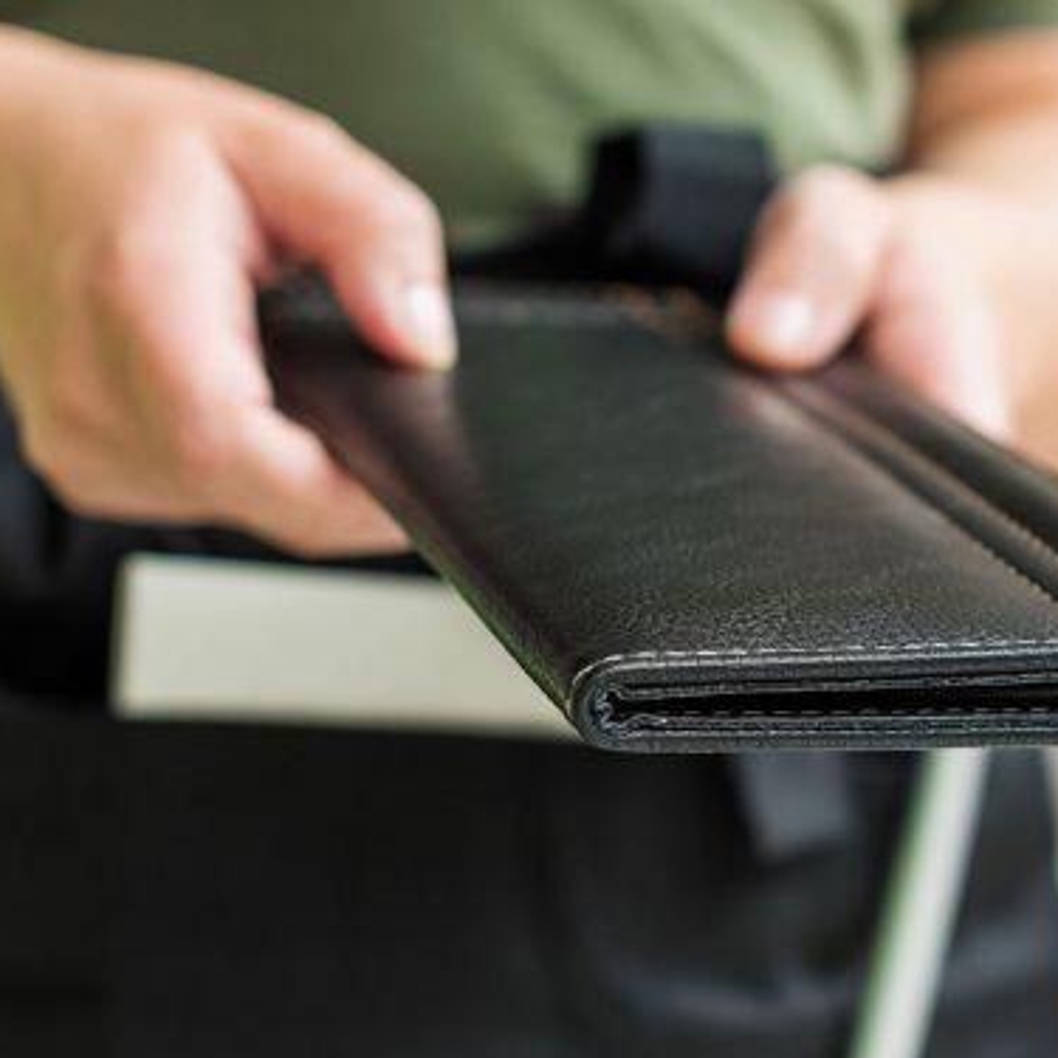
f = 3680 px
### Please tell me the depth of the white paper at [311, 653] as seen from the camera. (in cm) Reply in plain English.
I'd estimate 95.0 cm.

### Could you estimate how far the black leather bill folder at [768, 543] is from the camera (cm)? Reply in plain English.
I'd estimate 79.7 cm.

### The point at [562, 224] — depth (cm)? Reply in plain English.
Close to 99.4 cm.

